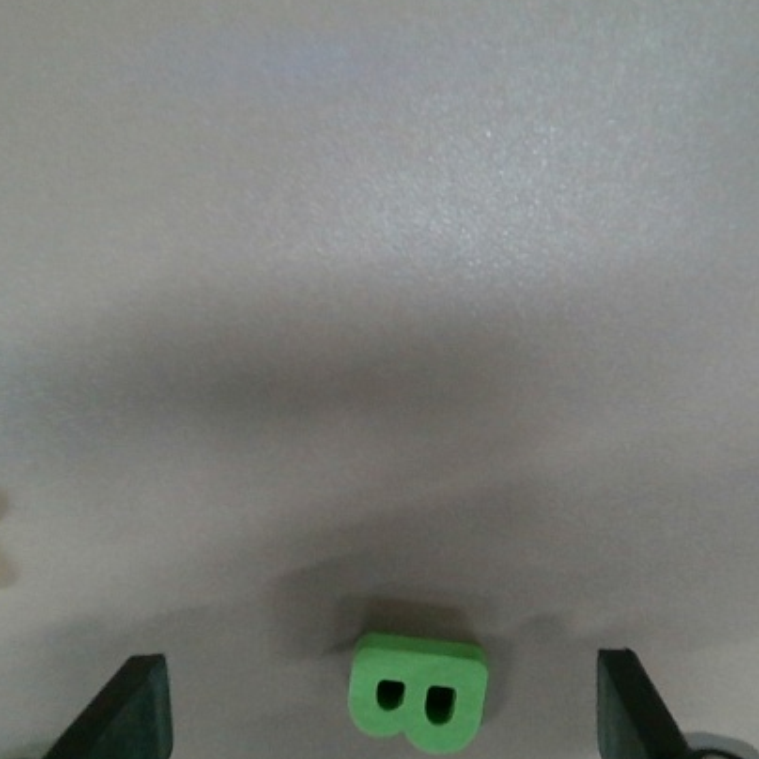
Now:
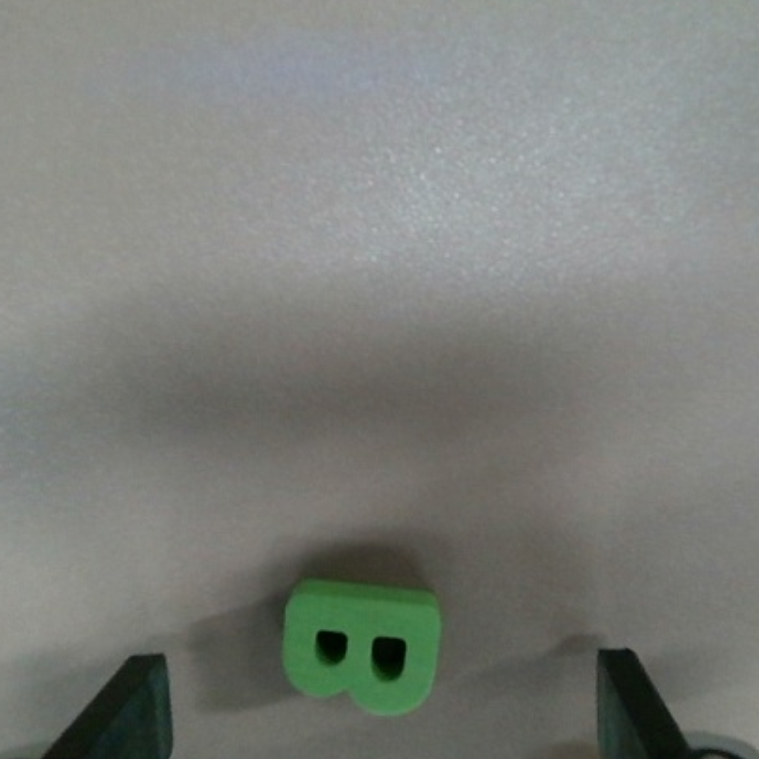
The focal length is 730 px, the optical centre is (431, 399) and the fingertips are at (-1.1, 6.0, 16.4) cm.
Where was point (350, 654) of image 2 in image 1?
[407, 701]
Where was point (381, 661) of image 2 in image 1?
[434, 706]
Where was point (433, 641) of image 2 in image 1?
[479, 691]
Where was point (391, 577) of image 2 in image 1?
[436, 619]
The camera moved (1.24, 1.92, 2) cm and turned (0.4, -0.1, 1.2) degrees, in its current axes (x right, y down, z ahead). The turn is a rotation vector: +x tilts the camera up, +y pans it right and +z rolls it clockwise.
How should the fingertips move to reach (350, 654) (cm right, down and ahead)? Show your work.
Match in image 1: (407, 701)
Lens distortion: small
Corrected for the turn = (407, 701) rotated by (-0.4, 0.1, -1.2) degrees = (415, 707)
Disparity in x = 415 - 350 = 65 px
Pixels from centre = 415 - 431 = -16 px
Depth = (focal length × move right - pixels from centre × move ahead) / disparity = (730 × 1.24 - (-16) × 2) / 65 = (905.2 - (-32)) / 65 = 937.2 / 65 = 14.4 cm
Right of the camera = (x - centre x) × depth / focal length = (350 - 431) × 14.4 / 730 = -1.6 cm
Down from the camera = (y - centre y) × depth / focal length = (654 - 399) × 14.4 / 730 = 5.0 cm
Offset = (right, down, depth) - fingertips = (-1.6, 5.0, 14.4) - (-1.1, 6.0, 16.4) = (-0.5, -1.0, -2.0) cm
Between the fingers? maybe
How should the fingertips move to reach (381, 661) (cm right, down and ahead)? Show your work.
Match in image 1: (434, 706)
Lens distortion: small
Corrected for the turn = (434, 706) rotated by (-0.4, 0.1, -1.2) degrees = (442, 712)
Disparity in x = 442 - 381 = 61 px
Pixels from centre = 442 - 431 = 11 px
Depth = (focal length × move right - pixels from centre × move ahead) / disparity = (730 × 1.24 - 11 × 2) / 61 = (905.2 - 22) / 61 = 883.2 / 61 = 14.5 cm
Right of the camera = (x - centre x) × depth / focal length = (381 - 431) × 14.5 / 730 = -1.0 cm
Down from the camera = (y - centre y) × depth / focal length = (661 - 399) × 14.5 / 730 = 5.2 cm
Offset = (right, down, depth) - fingertips = (-1.0, 5.2, 14.5) - (-1.1, 6.0, 16.4) = (0.1, -0.8, -1.9) cm
Between the fingers? yes
